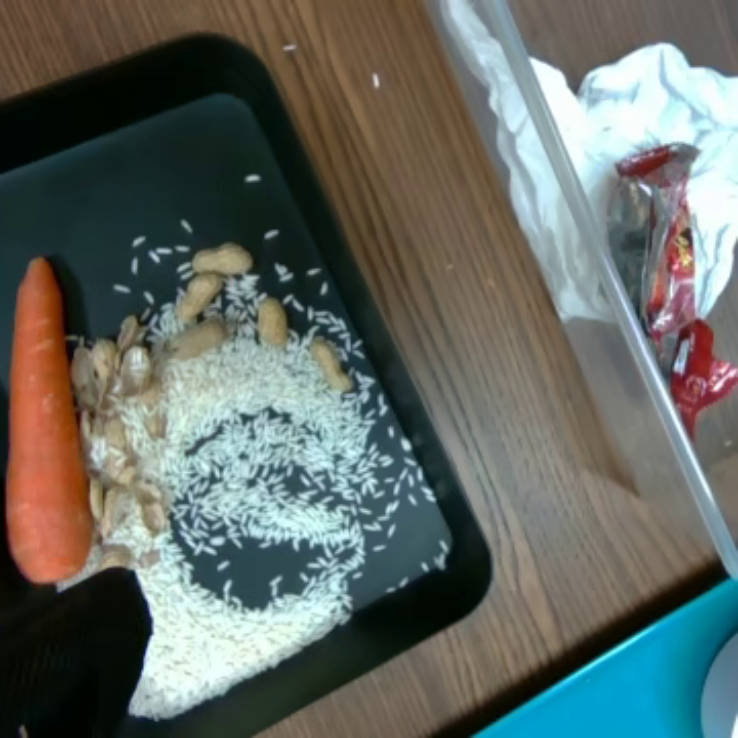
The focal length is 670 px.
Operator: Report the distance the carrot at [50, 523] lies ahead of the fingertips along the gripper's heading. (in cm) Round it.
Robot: 14
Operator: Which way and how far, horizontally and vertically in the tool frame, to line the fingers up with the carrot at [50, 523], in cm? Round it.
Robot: 17 to the left, 10 down
